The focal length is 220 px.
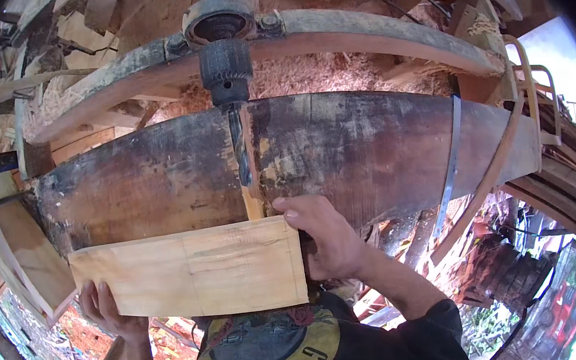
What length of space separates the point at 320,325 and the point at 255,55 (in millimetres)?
415

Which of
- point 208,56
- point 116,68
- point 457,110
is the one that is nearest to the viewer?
point 208,56

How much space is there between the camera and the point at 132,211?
0.929 ft

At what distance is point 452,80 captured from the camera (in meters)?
0.859

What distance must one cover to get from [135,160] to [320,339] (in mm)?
360

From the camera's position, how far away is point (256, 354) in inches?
8.04

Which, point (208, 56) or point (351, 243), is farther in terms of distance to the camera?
point (351, 243)

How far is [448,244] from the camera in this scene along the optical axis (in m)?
0.395

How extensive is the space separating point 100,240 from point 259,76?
70.4cm

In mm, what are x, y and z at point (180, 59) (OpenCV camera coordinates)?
(-158, -188, 273)

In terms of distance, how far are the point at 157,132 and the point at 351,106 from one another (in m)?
0.292

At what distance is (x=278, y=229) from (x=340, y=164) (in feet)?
0.469

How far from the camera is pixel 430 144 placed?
35.1 centimetres

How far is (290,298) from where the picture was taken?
0.250m

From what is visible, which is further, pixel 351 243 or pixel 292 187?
pixel 292 187

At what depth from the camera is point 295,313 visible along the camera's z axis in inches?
11.18

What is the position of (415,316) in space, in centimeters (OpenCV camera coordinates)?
(23.0, 22.9, 28.8)

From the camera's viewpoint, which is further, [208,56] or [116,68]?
[116,68]

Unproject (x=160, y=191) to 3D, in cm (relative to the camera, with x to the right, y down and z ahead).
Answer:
(-18.8, 1.3, 28.9)

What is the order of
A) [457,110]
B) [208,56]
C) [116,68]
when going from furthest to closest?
1. [457,110]
2. [116,68]
3. [208,56]

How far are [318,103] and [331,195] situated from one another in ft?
0.458

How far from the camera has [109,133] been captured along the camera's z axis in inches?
31.47

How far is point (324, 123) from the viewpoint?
1.043 ft
